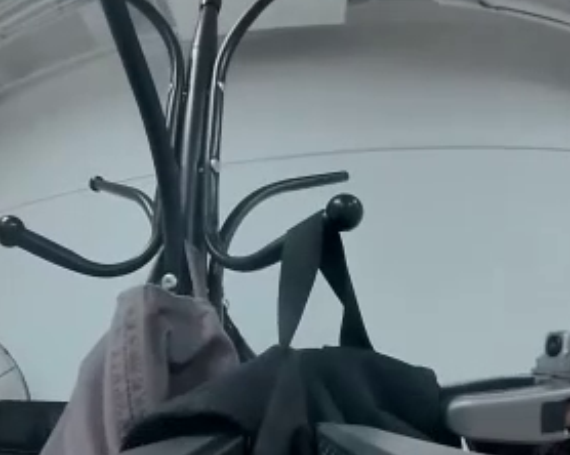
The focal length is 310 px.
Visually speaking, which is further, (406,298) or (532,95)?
(532,95)

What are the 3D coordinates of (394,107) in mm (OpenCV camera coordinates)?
(529, -590, 1437)

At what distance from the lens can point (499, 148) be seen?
1.33m

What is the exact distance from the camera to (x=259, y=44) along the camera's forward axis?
165.2 centimetres

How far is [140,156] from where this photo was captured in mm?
1459

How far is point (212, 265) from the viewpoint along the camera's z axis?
0.719 feet

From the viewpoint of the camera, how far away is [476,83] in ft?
4.85

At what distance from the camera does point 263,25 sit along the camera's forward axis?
1476 mm

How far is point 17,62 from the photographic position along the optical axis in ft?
5.22

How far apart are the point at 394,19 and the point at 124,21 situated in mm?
2035

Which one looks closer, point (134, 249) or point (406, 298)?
point (406, 298)

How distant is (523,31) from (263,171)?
202.9cm

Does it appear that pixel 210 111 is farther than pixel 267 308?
No

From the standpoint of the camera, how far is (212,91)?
0.929 ft

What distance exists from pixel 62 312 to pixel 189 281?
1.40 meters

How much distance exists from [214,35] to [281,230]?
0.96 m

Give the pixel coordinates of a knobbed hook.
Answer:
[343, 214]

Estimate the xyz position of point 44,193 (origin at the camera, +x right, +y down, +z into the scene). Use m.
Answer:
(-1.314, -0.218, 1.446)
